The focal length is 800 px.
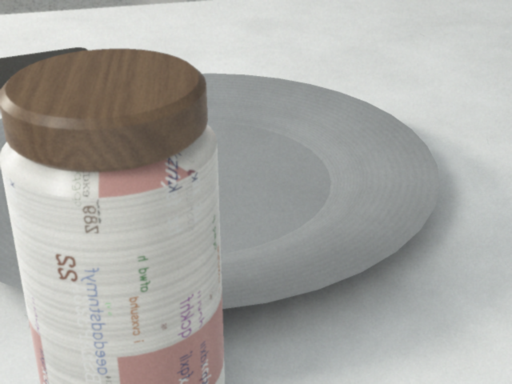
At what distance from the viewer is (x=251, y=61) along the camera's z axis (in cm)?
57.9

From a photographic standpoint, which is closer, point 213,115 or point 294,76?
point 213,115

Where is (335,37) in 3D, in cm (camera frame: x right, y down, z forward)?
(6.2, -12.1, 62.6)

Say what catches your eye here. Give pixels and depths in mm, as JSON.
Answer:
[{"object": "jar", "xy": [116, 217], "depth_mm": 207}]

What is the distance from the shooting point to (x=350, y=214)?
37.1cm

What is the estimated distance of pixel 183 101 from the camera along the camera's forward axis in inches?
8.21

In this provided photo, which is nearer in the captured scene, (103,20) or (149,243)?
(149,243)

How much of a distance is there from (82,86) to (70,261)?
0.155 feet

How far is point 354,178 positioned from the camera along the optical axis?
0.406 metres

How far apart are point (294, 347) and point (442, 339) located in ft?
0.188

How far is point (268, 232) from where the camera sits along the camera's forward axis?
0.368 metres

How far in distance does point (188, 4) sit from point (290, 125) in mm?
285

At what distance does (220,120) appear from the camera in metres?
0.477

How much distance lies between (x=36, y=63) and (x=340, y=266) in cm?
15.3

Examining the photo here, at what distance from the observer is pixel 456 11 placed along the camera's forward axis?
684 mm

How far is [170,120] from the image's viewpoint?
205mm

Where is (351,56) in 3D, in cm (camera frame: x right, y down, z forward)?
(7.0, -10.0, 58.7)
